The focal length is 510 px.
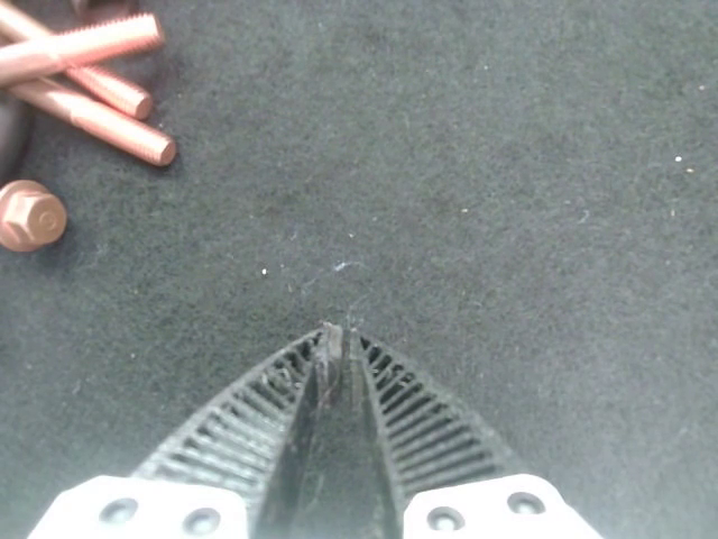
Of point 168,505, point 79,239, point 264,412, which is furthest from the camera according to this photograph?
point 79,239

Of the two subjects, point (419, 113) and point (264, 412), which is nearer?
point (264, 412)

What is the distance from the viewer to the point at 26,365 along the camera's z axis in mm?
156

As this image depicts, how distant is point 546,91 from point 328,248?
7.4 cm

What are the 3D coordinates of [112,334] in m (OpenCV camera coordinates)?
(-0.072, 0.022, 0.153)

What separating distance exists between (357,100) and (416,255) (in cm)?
4.8

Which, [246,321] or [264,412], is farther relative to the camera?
[246,321]

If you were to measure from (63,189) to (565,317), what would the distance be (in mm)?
153

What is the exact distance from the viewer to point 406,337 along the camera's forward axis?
5.50 inches

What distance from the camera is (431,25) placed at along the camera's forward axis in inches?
5.77

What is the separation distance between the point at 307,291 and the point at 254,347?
0.073 ft

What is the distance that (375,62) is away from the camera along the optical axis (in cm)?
14.8

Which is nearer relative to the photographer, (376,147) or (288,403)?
(288,403)

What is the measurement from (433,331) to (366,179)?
47mm

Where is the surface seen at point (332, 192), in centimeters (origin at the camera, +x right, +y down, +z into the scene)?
(-0.6, -2.0, 14.6)

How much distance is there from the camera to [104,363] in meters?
0.152

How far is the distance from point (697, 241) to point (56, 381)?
0.602 feet

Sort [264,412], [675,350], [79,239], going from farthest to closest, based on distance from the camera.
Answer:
1. [79,239]
2. [675,350]
3. [264,412]

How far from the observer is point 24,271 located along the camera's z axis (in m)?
0.159

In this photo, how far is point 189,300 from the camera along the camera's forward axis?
15.0 cm

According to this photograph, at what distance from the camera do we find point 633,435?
12.7 cm

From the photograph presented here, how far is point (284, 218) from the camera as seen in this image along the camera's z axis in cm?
14.8

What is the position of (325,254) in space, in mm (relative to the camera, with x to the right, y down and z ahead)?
(-8, -2, 145)
